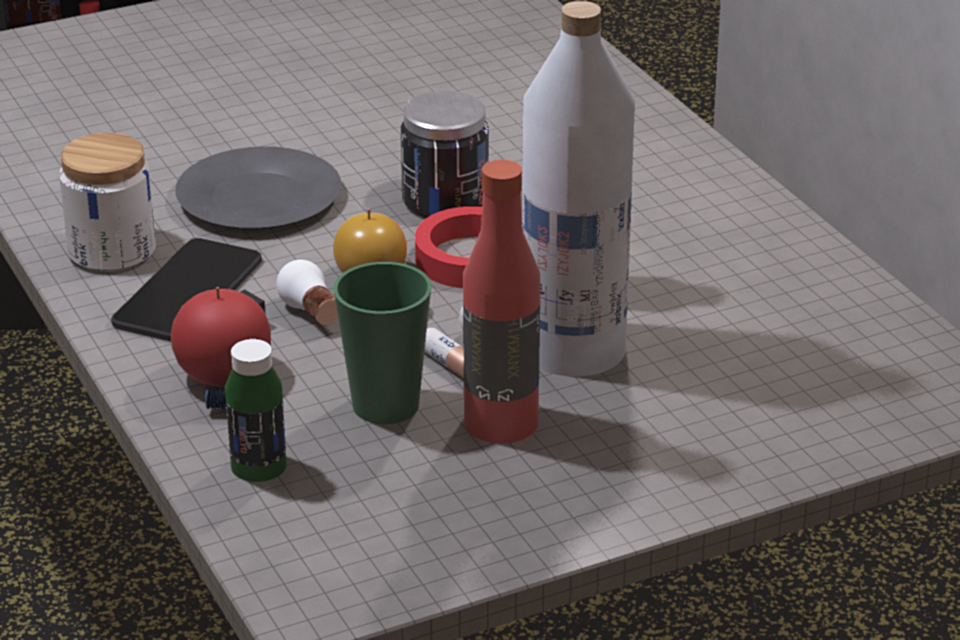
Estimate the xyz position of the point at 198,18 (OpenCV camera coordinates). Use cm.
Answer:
(-30.2, -32.3, 253.2)

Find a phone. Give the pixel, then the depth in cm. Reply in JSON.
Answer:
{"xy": [183, 283], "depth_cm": 206.0}

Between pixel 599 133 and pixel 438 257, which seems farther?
pixel 438 257

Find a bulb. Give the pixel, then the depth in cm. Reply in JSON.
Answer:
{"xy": [307, 291], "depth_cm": 200.5}

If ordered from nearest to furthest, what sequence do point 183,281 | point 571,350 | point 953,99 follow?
point 571,350 → point 183,281 → point 953,99

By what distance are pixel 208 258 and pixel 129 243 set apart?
0.071 metres

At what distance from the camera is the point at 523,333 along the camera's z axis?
1.821m

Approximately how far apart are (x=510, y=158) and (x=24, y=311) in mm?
1241

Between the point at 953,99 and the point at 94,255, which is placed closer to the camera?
the point at 94,255

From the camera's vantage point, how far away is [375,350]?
184.6 centimetres

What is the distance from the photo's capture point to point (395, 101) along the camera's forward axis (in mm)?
2368

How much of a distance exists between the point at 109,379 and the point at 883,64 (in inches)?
57.53

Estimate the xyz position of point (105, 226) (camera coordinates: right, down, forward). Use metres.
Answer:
(-0.326, -0.082, 2.060)

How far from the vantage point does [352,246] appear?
6.684 ft

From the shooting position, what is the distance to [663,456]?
6.088 ft

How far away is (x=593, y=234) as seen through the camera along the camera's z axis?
187.9cm

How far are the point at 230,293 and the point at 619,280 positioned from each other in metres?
0.316

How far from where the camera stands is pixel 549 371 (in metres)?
1.955

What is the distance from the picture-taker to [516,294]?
1798 millimetres
